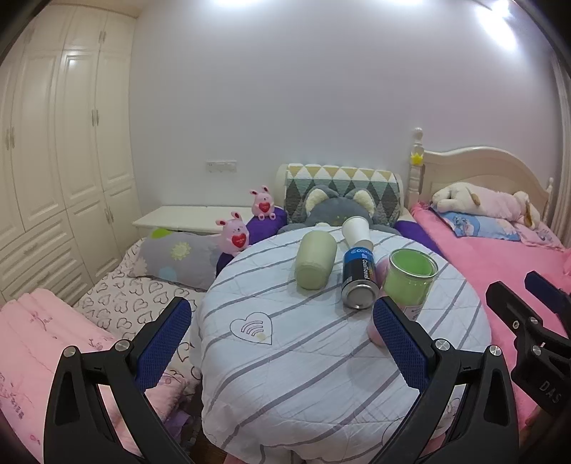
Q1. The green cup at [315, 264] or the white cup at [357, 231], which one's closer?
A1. The green cup

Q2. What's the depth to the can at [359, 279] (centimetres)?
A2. 32.1 cm

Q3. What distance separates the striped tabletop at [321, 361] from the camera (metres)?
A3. 0.250 m

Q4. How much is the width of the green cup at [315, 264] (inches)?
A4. 2.7 in

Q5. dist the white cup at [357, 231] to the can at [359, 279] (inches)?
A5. 7.5 in

